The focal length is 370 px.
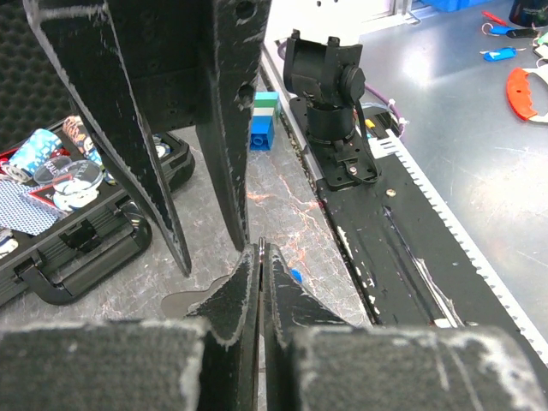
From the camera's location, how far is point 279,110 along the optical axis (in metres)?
0.568

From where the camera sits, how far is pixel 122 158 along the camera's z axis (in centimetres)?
13.8

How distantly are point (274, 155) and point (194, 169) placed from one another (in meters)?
0.112

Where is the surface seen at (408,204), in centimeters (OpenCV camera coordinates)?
(15.7, -0.1, 43.3)

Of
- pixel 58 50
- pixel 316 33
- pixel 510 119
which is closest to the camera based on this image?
pixel 58 50

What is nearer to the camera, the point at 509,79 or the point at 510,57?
the point at 509,79

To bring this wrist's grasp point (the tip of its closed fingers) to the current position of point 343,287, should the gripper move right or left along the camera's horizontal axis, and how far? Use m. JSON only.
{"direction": "right", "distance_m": 0.076}

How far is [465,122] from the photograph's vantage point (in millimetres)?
509

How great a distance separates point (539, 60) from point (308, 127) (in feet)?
1.252

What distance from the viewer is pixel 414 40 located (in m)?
0.652

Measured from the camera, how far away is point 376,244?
408mm

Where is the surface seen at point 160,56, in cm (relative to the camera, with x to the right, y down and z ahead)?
(-4.5, -5.9, 14.5)

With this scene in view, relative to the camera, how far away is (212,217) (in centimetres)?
46.2

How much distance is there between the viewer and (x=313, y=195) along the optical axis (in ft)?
1.531

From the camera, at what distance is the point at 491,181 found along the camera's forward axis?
44.0 centimetres

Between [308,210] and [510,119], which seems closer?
[308,210]

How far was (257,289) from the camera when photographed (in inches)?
3.99

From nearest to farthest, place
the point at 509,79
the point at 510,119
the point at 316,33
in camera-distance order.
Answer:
1. the point at 316,33
2. the point at 510,119
3. the point at 509,79

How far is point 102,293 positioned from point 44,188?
0.148 m

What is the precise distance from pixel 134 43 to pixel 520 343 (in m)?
0.378

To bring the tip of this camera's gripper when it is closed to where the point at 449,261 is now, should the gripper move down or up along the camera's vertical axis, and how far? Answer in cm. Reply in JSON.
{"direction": "down", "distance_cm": 3.9}

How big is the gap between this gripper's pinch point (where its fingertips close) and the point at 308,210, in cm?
30.7

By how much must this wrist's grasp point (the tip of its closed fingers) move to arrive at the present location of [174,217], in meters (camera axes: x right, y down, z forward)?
(-0.038, -0.014, 0.009)

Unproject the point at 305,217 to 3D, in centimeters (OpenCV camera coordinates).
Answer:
(3.7, 1.4, 44.6)

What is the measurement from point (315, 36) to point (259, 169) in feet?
0.602

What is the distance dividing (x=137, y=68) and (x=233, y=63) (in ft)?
0.134

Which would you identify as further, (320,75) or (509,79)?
(509,79)
